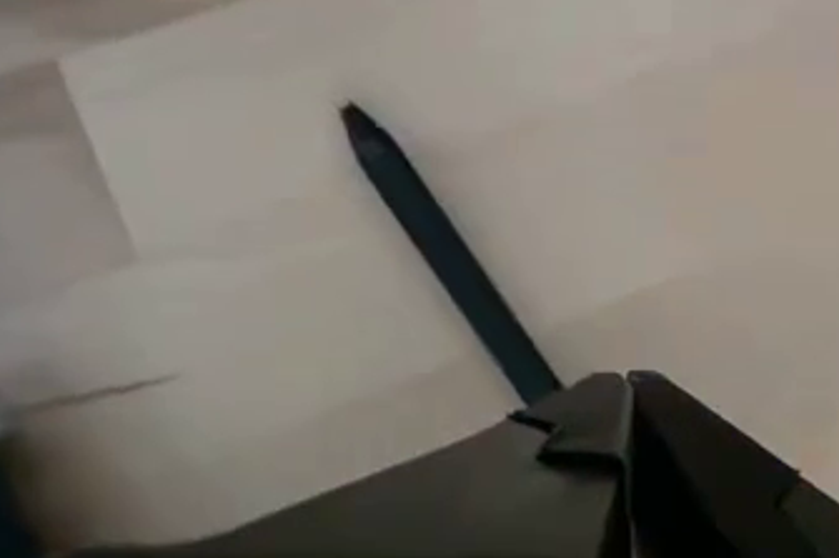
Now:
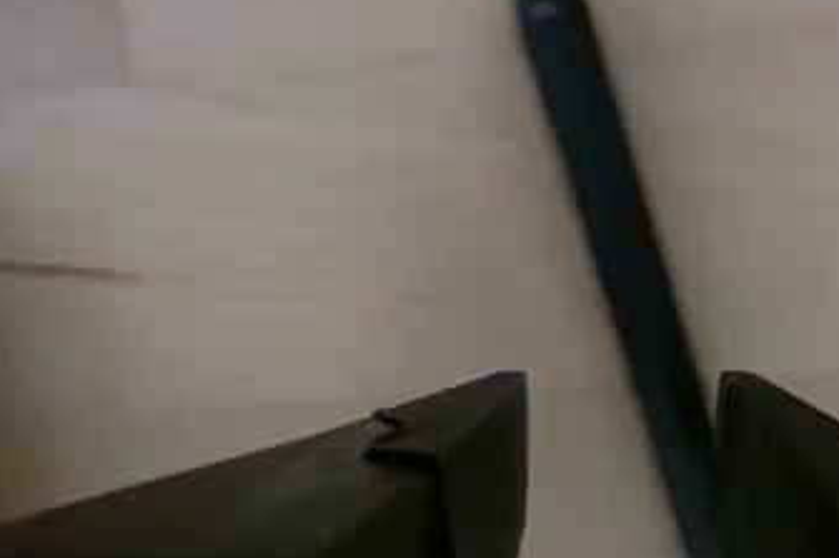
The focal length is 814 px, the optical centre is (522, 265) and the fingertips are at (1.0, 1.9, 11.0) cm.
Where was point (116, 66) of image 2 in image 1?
[122, 253]
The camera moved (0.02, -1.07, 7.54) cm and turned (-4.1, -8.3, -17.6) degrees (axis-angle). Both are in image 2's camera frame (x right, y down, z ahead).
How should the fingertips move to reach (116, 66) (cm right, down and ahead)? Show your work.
In image 1: (122, 253)
Lens distortion: small
Corrected for the turn = (122, 253) rotated by (4.1, 8.3, 17.6) degrees = (285, 100)
Parallax in x = 285 - 116 = 169 px
Pixels from centre = 285 - 522 = -237 px
Depth = (focal length · move right - pixels from centre · move ahead) / parallax = (814 · 0.02 - (-237) · 7.54) / 169 = (16.28 - (-1786.98)) / 169 = 1803.26 / 169 = 10.7 cm
Right of the camera = (x - centre x) · depth / focal length = (116 - 522) · 10.7 / 814 = -5.3 cm
Down from the camera = (y - centre y) · depth / focal length = (66 - 265) · 10.7 / 814 = -2.6 cm
Offset = (right, down, depth) - fingertips = (-5.3, -2.6, 10.7) - (1.0, 1.9, 11.0) = (-6.3, -4.5, -0.3) cm
Between the fingers? no
